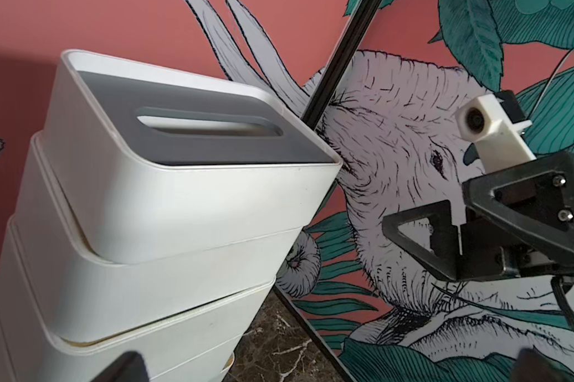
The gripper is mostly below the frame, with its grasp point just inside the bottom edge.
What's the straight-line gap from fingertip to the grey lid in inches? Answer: About 8.5 inches.
